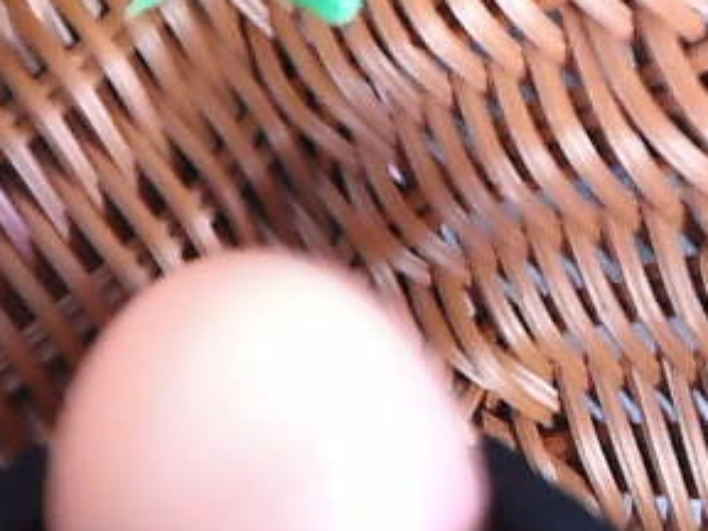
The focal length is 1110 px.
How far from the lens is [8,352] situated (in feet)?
0.432

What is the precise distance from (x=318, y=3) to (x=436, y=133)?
0.099 ft

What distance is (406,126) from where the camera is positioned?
0.135 metres

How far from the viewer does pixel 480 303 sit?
0.487 feet

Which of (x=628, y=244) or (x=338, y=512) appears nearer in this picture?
(x=338, y=512)

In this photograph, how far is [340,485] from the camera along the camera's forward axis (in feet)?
0.301

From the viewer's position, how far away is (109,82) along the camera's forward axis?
0.444ft

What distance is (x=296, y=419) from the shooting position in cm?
9.4

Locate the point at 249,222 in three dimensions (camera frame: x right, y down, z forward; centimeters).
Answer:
(-1.3, -0.6, 14.3)

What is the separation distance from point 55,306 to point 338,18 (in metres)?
0.052

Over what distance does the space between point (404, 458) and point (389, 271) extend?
0.178ft

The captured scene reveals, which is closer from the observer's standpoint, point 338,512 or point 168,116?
point 338,512

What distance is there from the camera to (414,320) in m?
0.151

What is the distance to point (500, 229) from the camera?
0.138m

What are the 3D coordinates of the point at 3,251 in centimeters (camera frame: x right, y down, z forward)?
(-4.2, -0.2, 13.2)

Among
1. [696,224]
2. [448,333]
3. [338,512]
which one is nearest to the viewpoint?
[338,512]

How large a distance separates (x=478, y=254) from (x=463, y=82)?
0.024 metres

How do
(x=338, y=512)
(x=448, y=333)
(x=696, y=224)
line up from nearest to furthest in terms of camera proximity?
(x=338, y=512) → (x=696, y=224) → (x=448, y=333)

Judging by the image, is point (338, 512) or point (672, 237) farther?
point (672, 237)

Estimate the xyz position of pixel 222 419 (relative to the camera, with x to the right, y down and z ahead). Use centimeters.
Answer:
(-1.1, 1.3, 9.3)

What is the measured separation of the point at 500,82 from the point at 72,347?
0.196 ft

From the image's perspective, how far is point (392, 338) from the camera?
10.5 centimetres
